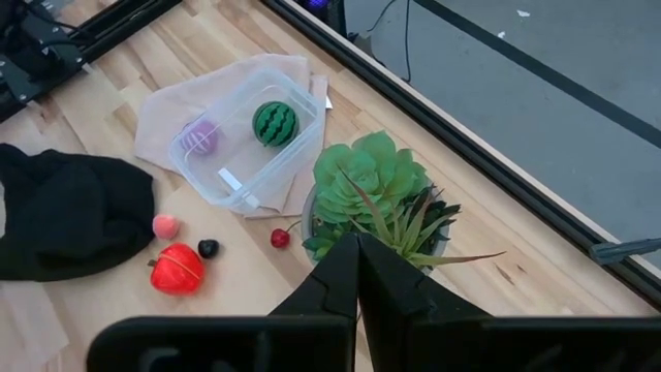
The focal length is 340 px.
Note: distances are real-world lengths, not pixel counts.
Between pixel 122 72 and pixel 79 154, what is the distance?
176mm

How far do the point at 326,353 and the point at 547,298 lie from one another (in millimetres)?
424

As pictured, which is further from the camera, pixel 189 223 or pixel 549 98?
pixel 549 98

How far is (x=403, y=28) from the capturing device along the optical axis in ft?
5.242

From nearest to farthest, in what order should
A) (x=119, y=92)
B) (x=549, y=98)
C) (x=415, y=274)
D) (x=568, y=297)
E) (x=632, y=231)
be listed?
(x=415, y=274) → (x=568, y=297) → (x=119, y=92) → (x=632, y=231) → (x=549, y=98)

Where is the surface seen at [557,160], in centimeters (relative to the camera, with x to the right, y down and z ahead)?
(86.2, -11.1, 126.3)

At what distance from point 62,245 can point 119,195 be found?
0.283 ft

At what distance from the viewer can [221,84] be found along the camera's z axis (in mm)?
527

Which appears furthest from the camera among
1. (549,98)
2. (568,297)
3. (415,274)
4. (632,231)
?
(549,98)

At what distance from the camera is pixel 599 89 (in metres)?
1.358

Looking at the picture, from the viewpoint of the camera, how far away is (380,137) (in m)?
0.296

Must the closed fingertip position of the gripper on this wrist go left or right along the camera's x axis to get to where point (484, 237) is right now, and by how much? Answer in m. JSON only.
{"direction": "right", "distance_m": 0.176}

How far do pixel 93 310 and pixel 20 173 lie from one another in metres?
0.229

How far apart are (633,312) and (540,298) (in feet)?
0.302

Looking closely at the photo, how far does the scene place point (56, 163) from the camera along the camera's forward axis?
0.480m

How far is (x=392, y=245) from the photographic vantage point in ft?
0.805

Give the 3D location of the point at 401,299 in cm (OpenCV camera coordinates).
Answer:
(1.4, 2.1, 6.5)

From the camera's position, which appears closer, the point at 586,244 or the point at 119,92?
the point at 586,244

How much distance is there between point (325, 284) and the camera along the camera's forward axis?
0.231ft

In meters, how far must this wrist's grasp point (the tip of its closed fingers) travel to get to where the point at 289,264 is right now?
0.318

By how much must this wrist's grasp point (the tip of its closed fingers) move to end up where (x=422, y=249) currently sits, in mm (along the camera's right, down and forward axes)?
(62, 28, 152)

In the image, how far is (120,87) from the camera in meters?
0.565

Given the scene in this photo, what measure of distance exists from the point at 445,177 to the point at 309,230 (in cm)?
22.7

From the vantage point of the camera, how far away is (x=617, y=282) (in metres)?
0.369

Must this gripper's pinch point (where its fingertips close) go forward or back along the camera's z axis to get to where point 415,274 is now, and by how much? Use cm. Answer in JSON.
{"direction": "back", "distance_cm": 3.3}

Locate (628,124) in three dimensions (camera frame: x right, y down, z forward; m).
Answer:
(1.155, -0.253, 1.288)

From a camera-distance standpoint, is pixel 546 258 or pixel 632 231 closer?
pixel 546 258
